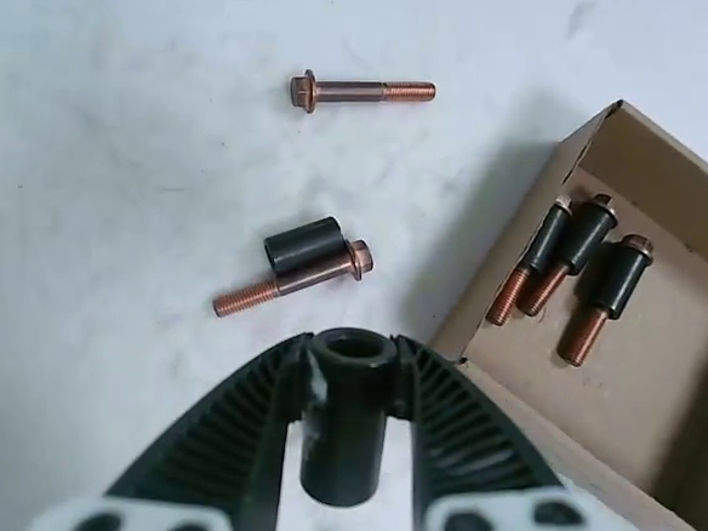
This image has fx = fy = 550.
i need the depth for the point at x=166, y=278
Answer in inches. Answer: It's about 9.8 inches away.
How far away does the point at x=513, y=207 sit from the point where this was shot in inches? Answer: The point at x=513, y=207 sits about 11.1 inches away.
Let me know the depth of the point at x=599, y=393. Answer in inches. Answer: 10.6 inches.
Give the depth of the point at x=321, y=76 relative to the camera. Answer in inches. Answer: I'd estimate 10.9 inches.
Report the depth value at the point at x=489, y=386. Answer in inches. Answer: Somewhere near 8.4 inches.
Any idea how far the point at x=599, y=393 is from the point at x=321, y=76 in inches? Answer: They're about 8.3 inches apart.
Could you check if the point at x=703, y=262 is closer to the camera than 5 inches? (Y/N) Answer: N
From where this photo was taken, how far away is the point at x=397, y=461 in inches? Answer: I'd say 9.8 inches.
